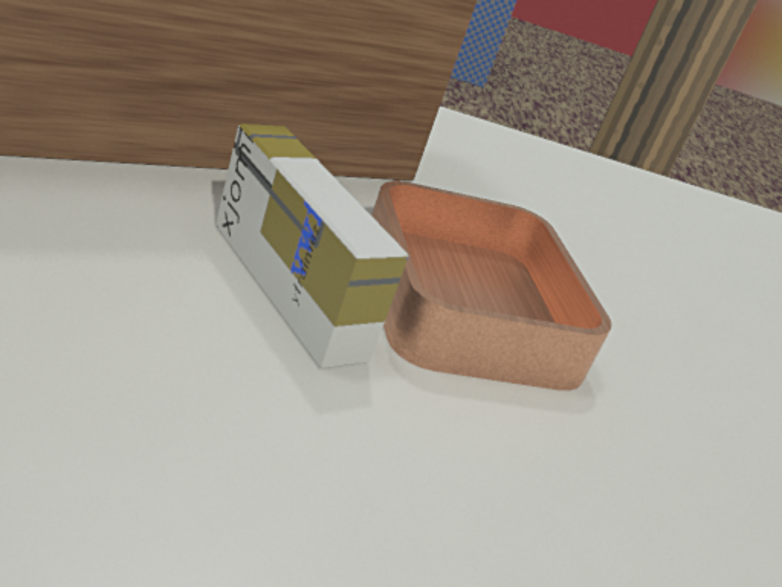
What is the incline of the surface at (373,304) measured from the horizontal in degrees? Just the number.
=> 90
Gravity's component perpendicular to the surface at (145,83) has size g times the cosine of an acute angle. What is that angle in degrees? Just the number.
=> 90
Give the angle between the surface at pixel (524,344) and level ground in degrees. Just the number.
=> 90
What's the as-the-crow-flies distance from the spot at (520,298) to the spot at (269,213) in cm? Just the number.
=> 8.4
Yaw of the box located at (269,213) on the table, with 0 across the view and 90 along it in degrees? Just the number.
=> 58
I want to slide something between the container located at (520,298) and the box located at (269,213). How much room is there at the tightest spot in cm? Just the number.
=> 1.0
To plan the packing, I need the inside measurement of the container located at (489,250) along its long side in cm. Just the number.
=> 6.5
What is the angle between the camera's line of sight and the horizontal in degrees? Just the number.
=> 30
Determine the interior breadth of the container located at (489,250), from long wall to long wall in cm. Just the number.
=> 5.2
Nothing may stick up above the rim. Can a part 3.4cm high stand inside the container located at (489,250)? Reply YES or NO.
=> NO
